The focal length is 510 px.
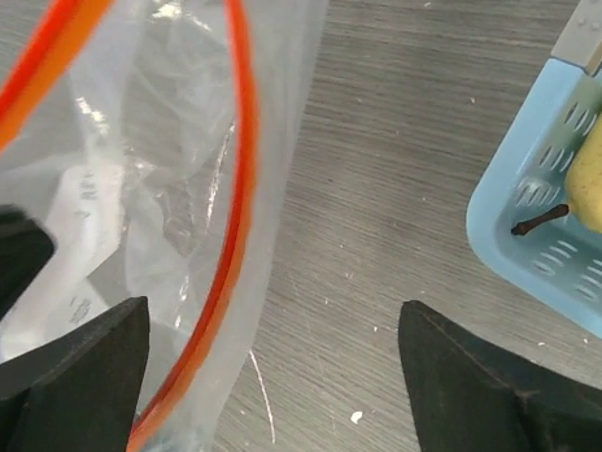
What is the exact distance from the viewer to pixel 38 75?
10.9 centimetres

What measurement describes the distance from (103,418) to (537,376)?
8.8cm

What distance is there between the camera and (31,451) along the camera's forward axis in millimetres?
76

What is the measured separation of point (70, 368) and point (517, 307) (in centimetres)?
21.3

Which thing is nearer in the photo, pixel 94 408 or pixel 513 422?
pixel 513 422

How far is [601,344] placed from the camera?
0.227 meters

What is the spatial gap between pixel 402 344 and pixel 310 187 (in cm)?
17.3

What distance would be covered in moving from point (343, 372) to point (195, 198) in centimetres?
15.8

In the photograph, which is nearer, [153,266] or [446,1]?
[446,1]

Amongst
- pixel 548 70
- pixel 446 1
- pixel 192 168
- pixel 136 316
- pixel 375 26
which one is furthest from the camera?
pixel 192 168

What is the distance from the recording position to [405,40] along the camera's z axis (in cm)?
26.8

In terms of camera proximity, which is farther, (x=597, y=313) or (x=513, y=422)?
(x=597, y=313)

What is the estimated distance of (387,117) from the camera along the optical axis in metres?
0.276

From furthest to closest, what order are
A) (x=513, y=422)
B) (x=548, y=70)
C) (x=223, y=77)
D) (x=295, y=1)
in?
(x=223, y=77)
(x=295, y=1)
(x=548, y=70)
(x=513, y=422)

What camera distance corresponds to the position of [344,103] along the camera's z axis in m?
0.290

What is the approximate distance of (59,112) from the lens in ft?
1.473

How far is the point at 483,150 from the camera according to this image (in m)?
0.250

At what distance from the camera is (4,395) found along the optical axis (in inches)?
2.96

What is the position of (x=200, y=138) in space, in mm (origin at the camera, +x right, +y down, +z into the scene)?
(-70, -60, 352)

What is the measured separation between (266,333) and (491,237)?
0.653 feet

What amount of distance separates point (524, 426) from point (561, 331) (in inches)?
7.28

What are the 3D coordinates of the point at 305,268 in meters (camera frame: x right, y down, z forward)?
(0.003, 0.026, 0.314)

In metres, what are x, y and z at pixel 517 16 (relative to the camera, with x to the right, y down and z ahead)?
(0.097, -0.094, 0.237)
